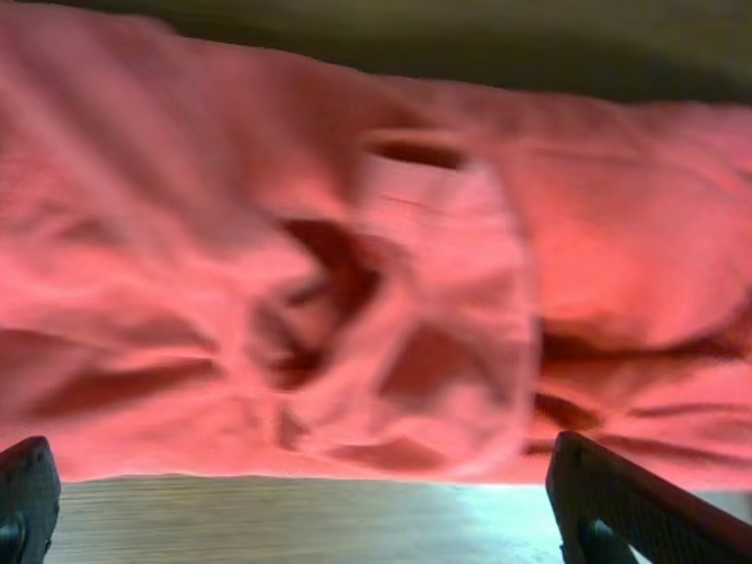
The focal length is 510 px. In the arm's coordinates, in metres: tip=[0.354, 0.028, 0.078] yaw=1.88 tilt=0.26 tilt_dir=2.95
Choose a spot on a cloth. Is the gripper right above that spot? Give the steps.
Cloth: at (310, 268)
Where the gripper would land: (276, 343)
Error right in the image ≈ 0.009 m
Error up in the image ≈ 0.025 m
Image right, in the arm's axes = (cos(yaw), sin(yaw)) = (cos(1.88), sin(1.88)) = (-0.304, 0.953)
Image up, in the arm's axes = (-sin(yaw), cos(yaw)) = (-0.953, -0.304)
Move = error right · image right + error up · image up = 0.009 · (-0.304, 0.953) + 0.025 · (-0.953, -0.304) = (-0.027, 0.001) m
Goal = tip + move = (0.354, 0.028) + (-0.027, 0.001) = (0.327, 0.029) m
Distance to move = √((-0.027)² + 0.001²) = 0.027 m
Lined up (within 0.02 m)? 0.027 ≥ 0.02, so no
